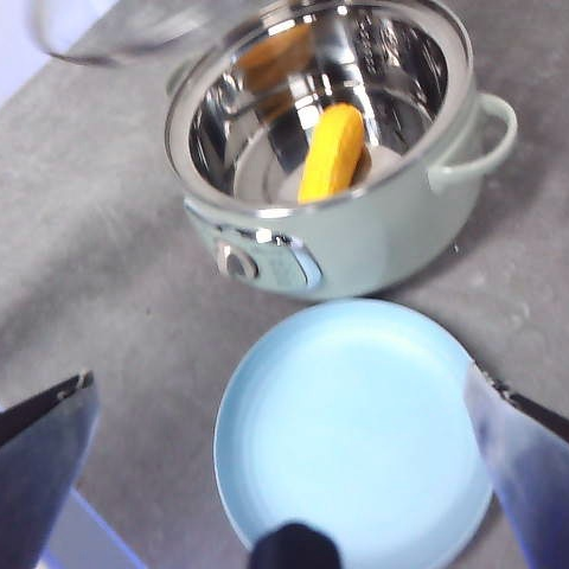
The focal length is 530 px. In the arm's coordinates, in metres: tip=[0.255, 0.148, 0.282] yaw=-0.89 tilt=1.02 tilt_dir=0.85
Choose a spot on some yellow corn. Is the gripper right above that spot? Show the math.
Yellow corn: at (337, 145)
Where the gripper would land: (388, 558)
Gap right in the picture: about -0.003 m
Gap up in the picture: about 0.279 m
Picture right, in the arm's axes = (cos(yaw), sin(yaw)) = (cos(-0.89), sin(-0.89)) = (0.629, -0.777)
Picture up, in the arm's axes = (-sin(yaw), cos(yaw)) = (0.777, 0.629)
Move = gap right * picture right + gap up * picture up = -0.003 * (0.629, -0.777) + 0.279 * (0.777, 0.629) = (0.215, 0.178) m
Goal = tip + move = (0.255, 0.148) + (0.215, 0.178) = (0.470, 0.326) m
Length of the move = sqrt(0.215^2 + 0.178^2) = 0.279 m
Lined up (within 0.02 m)? 0.279 >= 0.02, so no
